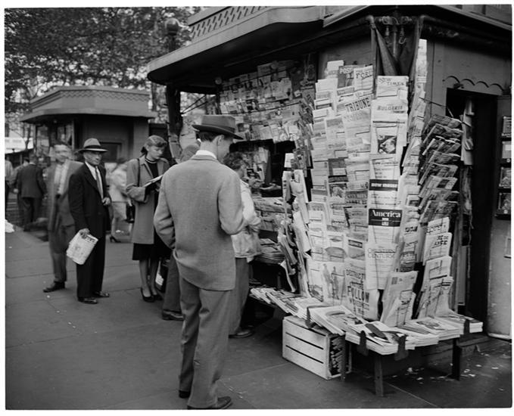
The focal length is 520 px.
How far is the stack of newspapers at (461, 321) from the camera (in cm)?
396.5
